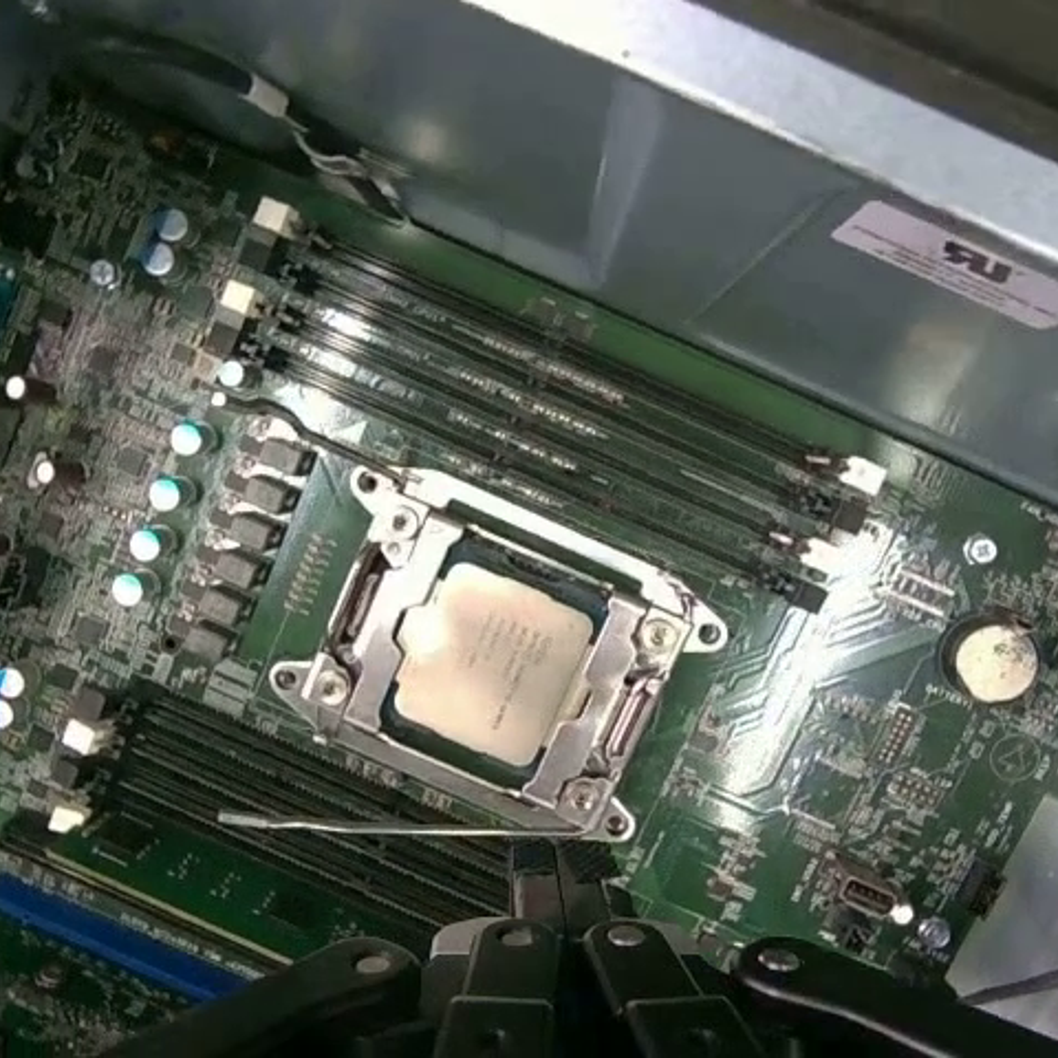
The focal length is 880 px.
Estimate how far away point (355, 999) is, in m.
0.096
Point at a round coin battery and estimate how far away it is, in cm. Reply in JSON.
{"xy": [995, 657], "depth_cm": 21.4}
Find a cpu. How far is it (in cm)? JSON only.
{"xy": [494, 657], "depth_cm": 21.8}
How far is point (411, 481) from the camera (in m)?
0.222
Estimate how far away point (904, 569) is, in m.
0.219
